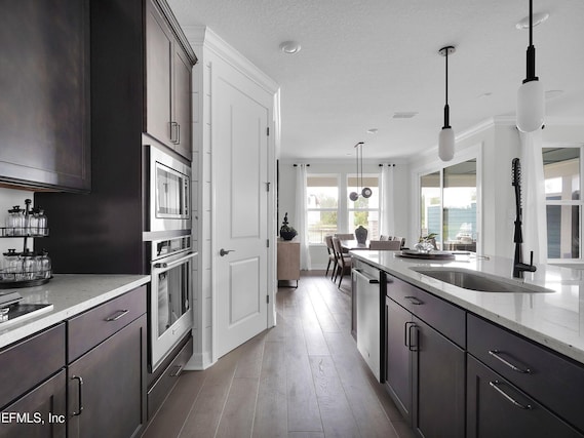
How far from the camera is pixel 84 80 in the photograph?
1.61 metres

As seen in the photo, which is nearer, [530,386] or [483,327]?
[530,386]

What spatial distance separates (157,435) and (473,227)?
581cm

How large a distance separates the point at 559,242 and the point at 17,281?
21.0 feet

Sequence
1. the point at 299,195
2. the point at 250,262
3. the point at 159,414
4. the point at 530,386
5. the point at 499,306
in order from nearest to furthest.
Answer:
the point at 530,386
the point at 499,306
the point at 159,414
the point at 250,262
the point at 299,195

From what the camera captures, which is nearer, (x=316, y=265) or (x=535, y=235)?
(x=535, y=235)

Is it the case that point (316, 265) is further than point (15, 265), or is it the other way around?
point (316, 265)

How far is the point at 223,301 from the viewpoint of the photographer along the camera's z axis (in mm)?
2742

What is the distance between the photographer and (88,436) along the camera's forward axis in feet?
3.80

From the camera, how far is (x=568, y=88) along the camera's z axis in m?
3.81

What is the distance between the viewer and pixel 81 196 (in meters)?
1.66

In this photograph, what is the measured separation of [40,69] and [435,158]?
682cm

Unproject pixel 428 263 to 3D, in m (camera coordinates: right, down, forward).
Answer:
(0.92, 0.30, 2.31)

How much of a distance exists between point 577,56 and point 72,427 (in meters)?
4.30

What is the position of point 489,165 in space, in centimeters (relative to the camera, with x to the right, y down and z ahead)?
(295, -80, 520)

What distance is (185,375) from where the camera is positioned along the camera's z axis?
2438mm

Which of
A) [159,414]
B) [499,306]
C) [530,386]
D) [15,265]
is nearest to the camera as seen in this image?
[530,386]

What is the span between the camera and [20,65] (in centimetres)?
119

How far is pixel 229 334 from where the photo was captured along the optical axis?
112 inches

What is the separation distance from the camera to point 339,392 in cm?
222

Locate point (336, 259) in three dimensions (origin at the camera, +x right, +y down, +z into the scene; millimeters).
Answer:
(799, 731, 6224)

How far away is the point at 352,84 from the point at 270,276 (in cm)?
218

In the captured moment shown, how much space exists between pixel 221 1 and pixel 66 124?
135cm
